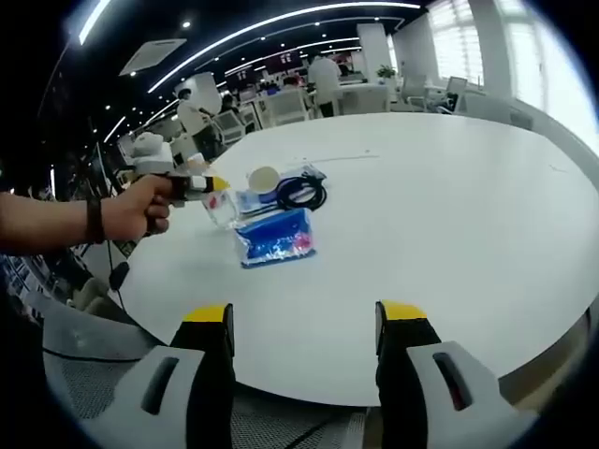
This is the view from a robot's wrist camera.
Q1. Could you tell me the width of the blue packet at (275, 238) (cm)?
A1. About 8.0 cm, judging by the image.

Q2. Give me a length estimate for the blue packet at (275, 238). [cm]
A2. 12.7 cm or so.

